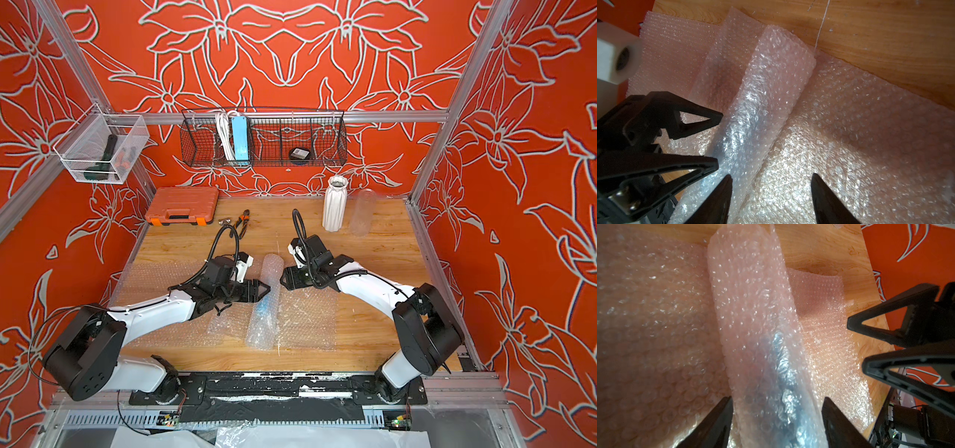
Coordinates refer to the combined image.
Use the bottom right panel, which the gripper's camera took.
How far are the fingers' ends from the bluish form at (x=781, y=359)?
3.1 centimeters.
